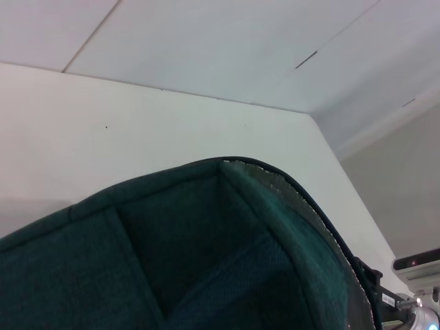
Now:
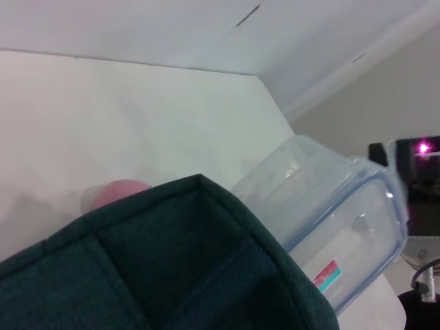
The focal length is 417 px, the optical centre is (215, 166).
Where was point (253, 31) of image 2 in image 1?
[310, 73]
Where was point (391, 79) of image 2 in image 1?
out of view
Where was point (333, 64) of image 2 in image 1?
[384, 107]
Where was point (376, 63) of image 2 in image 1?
[427, 109]
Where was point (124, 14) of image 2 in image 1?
[205, 55]
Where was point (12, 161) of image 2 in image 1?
[116, 165]
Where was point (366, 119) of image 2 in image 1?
[416, 163]
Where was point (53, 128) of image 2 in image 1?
[144, 143]
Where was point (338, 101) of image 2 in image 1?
[388, 144]
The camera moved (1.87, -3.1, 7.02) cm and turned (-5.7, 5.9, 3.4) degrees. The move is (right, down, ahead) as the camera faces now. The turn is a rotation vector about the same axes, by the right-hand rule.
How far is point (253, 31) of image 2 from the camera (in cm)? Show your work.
In image 1: (310, 73)
Lens distortion: small
With the camera's turn undone = (310, 73) rotated by (5.7, -5.9, -3.4) degrees = (261, 26)
Disparity in x = 261 − 253 = 8 px, too small to triangulate
Estimated depth ≈ 63.6 cm
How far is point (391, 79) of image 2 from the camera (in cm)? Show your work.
In image 1: out of view, so can't triangulate
Estimated depth ≈ 120.6 cm
